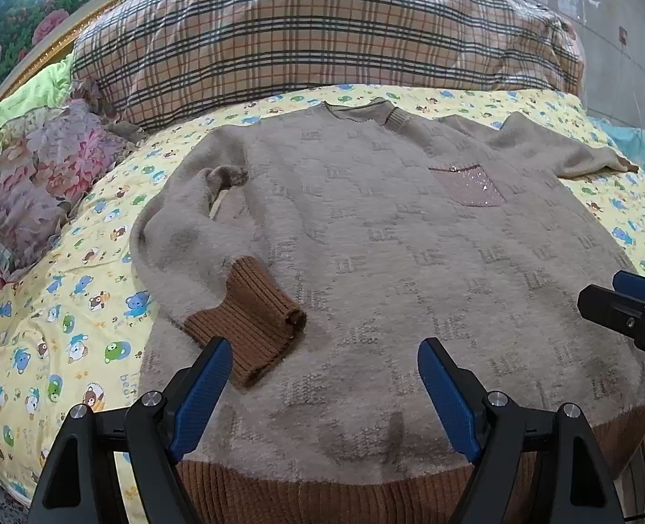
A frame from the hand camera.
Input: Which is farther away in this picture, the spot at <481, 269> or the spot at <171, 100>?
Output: the spot at <171, 100>
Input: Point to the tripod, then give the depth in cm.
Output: not in this picture
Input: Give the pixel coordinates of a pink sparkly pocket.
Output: <469, 186>
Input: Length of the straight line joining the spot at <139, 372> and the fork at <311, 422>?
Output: not in this picture
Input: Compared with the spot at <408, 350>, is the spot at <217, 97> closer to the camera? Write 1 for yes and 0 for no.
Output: 0
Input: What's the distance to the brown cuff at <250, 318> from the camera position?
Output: 18.7 centimeters
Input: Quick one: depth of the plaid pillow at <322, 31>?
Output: 44.0 centimeters
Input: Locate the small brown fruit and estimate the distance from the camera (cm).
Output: not in view
